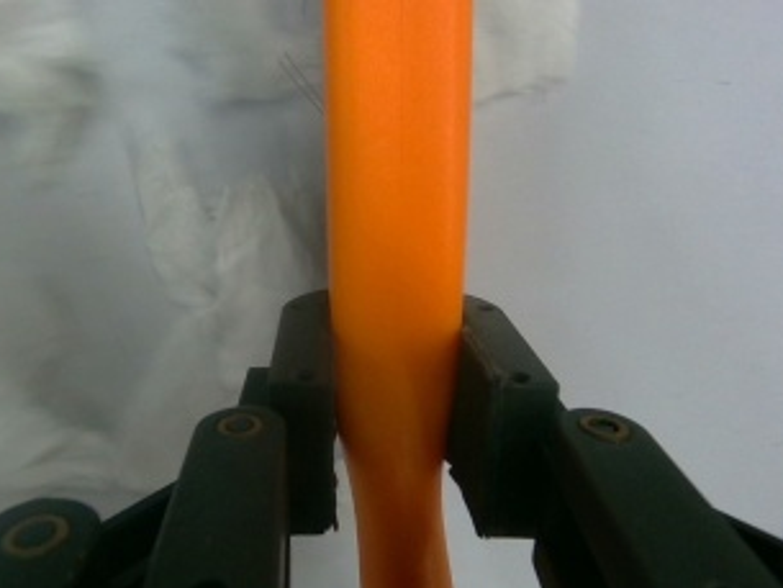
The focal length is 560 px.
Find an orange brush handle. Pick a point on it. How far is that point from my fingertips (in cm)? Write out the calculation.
Where the fingertips would meet: at (382, 340), depth ≈ 11.2 cm
Orange brush handle: at (396, 44), depth ≈ 7.7 cm
Ahead = object depth − fingertip depth = 7.7 − 11.2 = -3.5 cm
Right of the fingertips ≈ -0.1 cm
Down from the fingertips ≈ -4.3 cm
Total distance = √(ahead² + right² + down²) = √((-3.5)² + (-0.1)² + (-4.3)²) = 5.5 cm
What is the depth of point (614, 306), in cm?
17.1
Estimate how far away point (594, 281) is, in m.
0.170
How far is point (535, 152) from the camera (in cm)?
16.4
